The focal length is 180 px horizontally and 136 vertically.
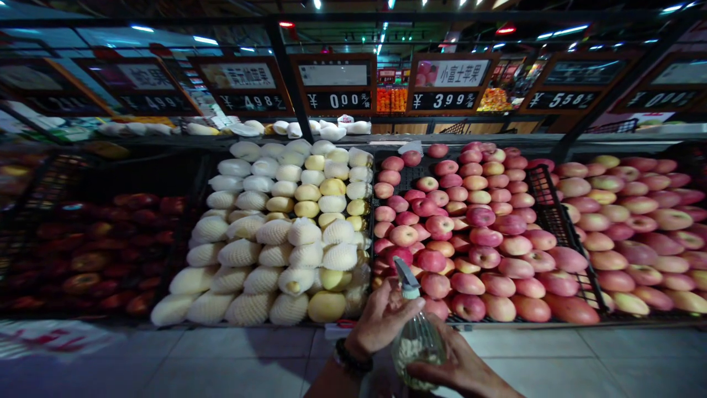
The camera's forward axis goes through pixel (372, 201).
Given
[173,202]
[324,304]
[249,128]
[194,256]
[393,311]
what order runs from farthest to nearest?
[249,128], [173,202], [194,256], [324,304], [393,311]

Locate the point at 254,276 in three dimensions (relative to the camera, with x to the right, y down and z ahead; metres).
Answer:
(-0.292, 0.246, 0.435)

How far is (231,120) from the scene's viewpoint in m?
5.210

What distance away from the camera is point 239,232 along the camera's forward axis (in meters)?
0.470

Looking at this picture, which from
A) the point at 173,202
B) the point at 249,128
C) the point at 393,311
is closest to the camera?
the point at 393,311

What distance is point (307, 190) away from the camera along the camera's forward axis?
22.61 inches

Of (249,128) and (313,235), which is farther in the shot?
(249,128)

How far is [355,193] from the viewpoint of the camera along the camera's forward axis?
588mm

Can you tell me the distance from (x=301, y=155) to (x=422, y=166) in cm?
46.3

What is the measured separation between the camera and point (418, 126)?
2784mm

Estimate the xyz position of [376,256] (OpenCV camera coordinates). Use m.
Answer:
(0.013, 0.217, 0.527)

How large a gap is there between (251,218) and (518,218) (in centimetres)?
75.4

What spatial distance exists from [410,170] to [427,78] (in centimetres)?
41.7

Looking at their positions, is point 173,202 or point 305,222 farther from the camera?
point 173,202

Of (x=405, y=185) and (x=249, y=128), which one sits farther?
(x=249, y=128)

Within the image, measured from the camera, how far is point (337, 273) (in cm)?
44.4

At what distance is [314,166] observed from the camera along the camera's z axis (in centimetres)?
60.9

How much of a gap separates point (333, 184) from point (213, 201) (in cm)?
38.4

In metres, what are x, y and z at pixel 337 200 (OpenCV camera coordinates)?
(-0.113, -0.004, 0.573)

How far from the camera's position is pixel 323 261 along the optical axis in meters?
0.470

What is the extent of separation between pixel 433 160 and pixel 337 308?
70.2cm

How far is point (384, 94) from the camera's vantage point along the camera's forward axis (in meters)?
2.692

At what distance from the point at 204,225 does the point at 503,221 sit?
842mm
